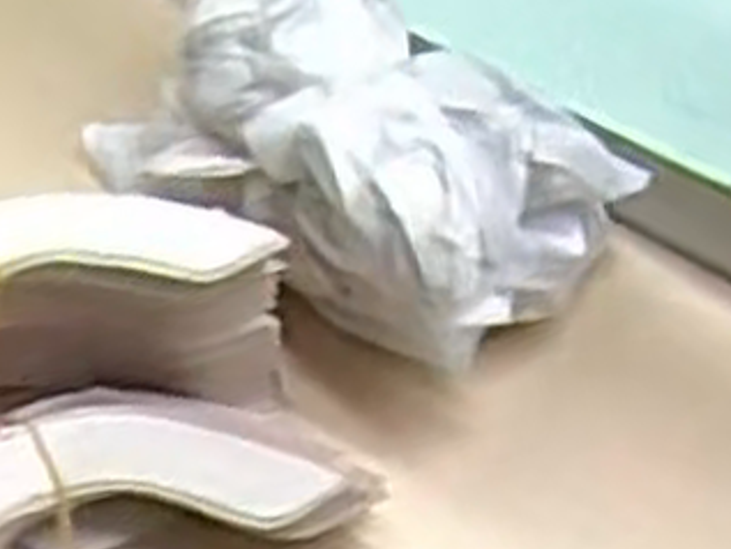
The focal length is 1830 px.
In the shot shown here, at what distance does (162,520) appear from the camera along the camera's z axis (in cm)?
52.1

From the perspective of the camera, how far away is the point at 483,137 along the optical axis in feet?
1.810

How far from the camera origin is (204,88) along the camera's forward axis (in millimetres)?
579

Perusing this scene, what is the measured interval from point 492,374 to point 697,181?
102 millimetres

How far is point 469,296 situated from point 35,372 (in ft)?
0.423

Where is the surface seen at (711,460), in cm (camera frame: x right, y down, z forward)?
(10.7, 5.8, 57.6)

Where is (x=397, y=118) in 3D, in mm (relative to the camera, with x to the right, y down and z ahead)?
(9, -46, 540)

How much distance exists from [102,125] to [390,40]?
10.7cm

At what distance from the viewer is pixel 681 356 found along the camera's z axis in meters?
0.600

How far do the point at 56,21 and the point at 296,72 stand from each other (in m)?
0.146

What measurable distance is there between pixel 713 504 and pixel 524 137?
0.125 metres

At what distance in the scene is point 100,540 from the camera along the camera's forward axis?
1.686ft

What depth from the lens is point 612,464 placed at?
56.8 centimetres

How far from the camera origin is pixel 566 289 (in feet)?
1.949

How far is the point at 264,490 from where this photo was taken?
19.69 inches

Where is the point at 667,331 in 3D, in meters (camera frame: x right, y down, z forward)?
(0.098, 0.018, 0.605)

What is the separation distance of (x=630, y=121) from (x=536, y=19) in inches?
2.25

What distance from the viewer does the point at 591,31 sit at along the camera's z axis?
2.231 feet

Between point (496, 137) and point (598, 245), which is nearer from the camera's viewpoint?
point (496, 137)
